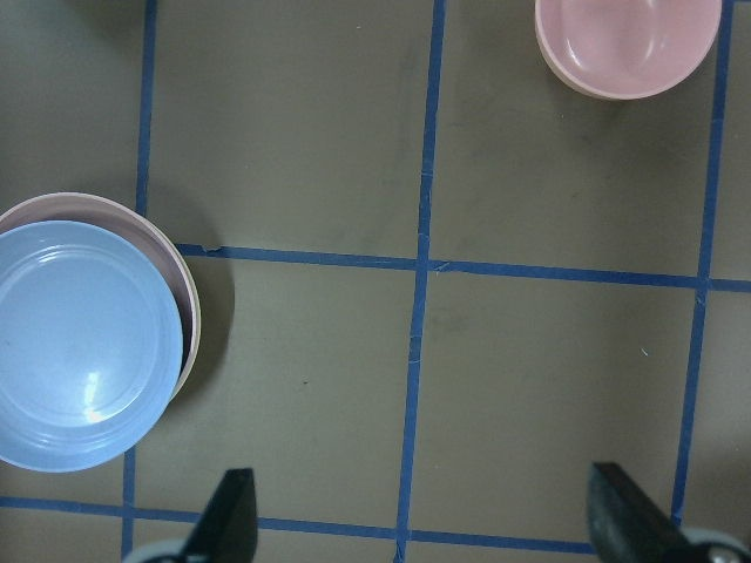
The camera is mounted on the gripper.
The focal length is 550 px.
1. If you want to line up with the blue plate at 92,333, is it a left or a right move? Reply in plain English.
With the gripper as reference, the blue plate at 92,333 sits to the left.
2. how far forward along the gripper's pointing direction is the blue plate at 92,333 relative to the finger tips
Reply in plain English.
Moving straight along its axis, the tool tip reaches the level of the blue plate at 92,333 after 31.8 cm.
